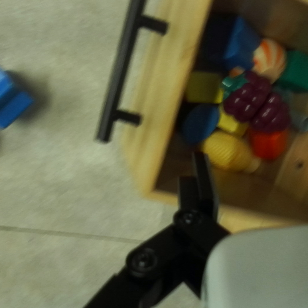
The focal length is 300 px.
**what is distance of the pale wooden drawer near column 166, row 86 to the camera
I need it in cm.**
About 20.1 cm from the camera.

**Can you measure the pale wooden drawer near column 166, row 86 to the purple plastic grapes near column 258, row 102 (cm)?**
Close to 11.7 cm.

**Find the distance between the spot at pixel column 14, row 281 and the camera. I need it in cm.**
Around 36.1 cm.

